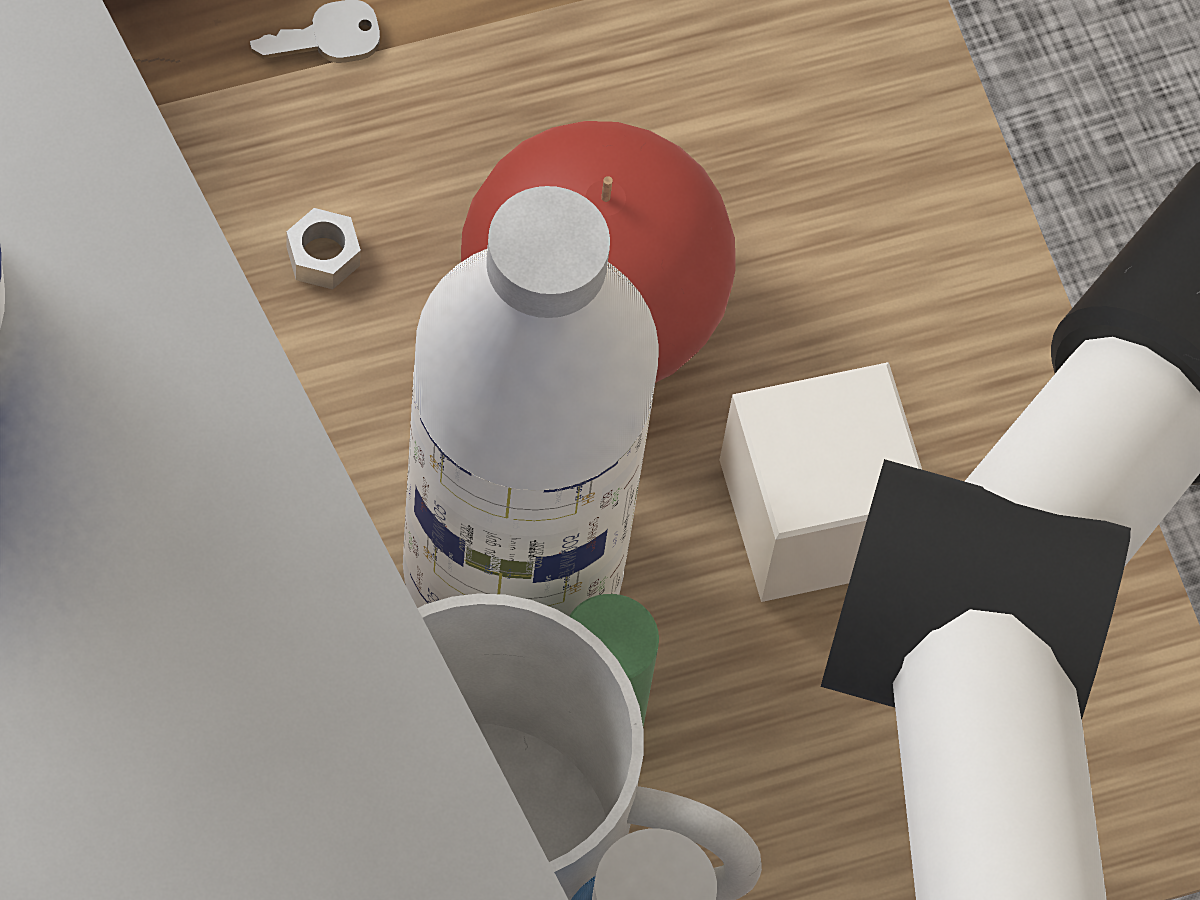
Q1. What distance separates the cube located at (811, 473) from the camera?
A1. About 4.3 feet.

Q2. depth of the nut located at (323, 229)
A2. I'd estimate 4.5 feet.

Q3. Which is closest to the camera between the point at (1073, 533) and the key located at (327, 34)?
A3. The point at (1073, 533), I think.

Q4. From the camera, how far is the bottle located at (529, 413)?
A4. Roughly 3.9 feet.

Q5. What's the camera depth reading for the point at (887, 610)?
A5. 3.4 feet, roughly.

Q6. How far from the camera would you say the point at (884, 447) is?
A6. Roughly 4.3 feet.

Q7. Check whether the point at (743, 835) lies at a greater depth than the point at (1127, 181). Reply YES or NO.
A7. NO

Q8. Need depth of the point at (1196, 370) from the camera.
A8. It's roughly 3.5 feet from the lens.

